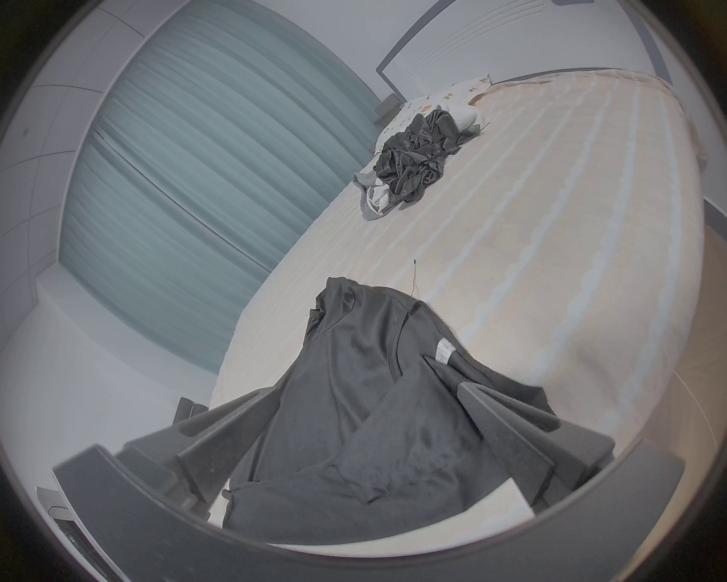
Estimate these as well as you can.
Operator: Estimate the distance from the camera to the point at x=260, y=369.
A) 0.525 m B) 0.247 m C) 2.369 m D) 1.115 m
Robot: A
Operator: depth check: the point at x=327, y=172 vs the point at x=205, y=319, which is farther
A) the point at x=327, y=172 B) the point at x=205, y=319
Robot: B
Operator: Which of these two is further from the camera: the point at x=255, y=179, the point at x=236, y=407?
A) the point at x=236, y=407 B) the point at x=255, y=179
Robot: B
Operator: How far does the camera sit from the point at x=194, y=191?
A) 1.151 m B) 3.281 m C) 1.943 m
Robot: A
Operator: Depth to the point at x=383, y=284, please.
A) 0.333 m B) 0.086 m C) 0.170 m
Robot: A
